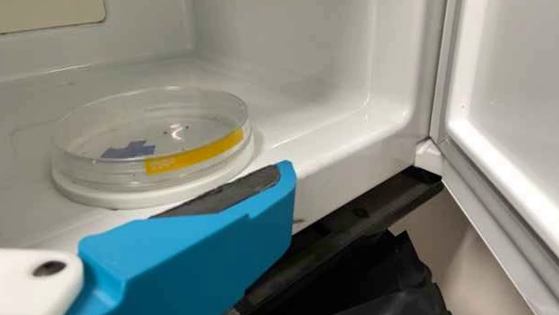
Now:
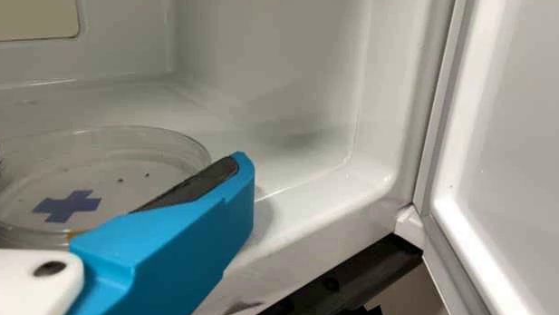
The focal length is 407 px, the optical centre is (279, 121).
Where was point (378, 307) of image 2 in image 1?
[404, 232]
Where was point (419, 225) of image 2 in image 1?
[438, 154]
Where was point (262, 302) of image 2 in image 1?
[303, 220]
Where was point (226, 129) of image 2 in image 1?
[250, 91]
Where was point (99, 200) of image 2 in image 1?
[153, 146]
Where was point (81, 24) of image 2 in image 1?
[107, 10]
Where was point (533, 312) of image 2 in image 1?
[540, 191]
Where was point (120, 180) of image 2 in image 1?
[165, 132]
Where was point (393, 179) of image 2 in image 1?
[410, 113]
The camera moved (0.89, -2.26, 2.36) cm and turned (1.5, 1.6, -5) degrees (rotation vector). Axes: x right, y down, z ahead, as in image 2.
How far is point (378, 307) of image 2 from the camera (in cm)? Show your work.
In image 1: (404, 232)
Lens distortion: small
Without the rotation = (404, 232) rotated by (-1.5, -1.6, 5) degrees = (382, 253)
Shift in y = 253 - 307 = -54 px
Pixels from centre = 253 - 121 = 132 px
Depth = (focal length * move down - pixels from centre * move ahead) / shift = (407 * (-2.26) - 132 * 2.36) / (-54) = (-919.82 - 311.52) / (-54) = -1231.34 / (-54) = 22.8 cm
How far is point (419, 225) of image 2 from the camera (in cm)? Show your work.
In image 1: (438, 154)
Lens distortion: small
Without the rotation = (438, 154) rotated by (-1.5, -1.6, 5) degrees = (422, 177)
Shift in y = 177 - 225 = -48 px
Pixels from centre = 177 - 121 = 56 px
Depth = (focal length * move down - pixels from centre * move ahead) / shift = (407 * (-2.26) - 56 * 2.36) / (-48) = (-919.82 - 132.16) / (-48) = -1051.98 / (-48) = 21.9 cm
